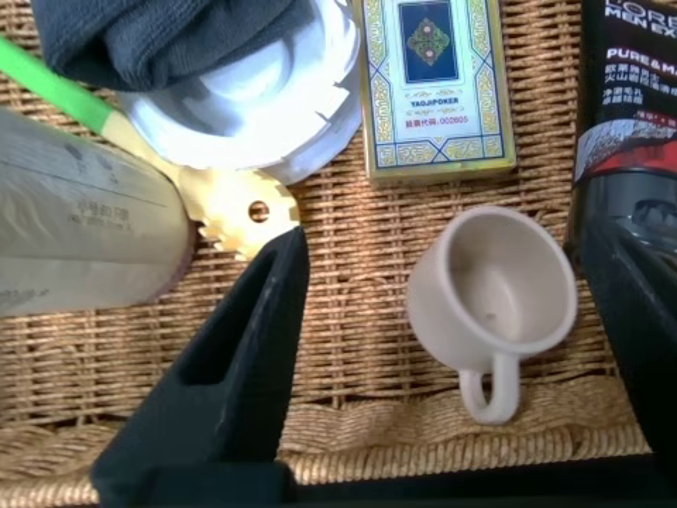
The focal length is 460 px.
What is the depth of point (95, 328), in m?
0.207
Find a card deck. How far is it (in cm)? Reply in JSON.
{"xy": [433, 85], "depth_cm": 18.9}
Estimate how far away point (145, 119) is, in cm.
17.4
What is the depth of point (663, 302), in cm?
8.9
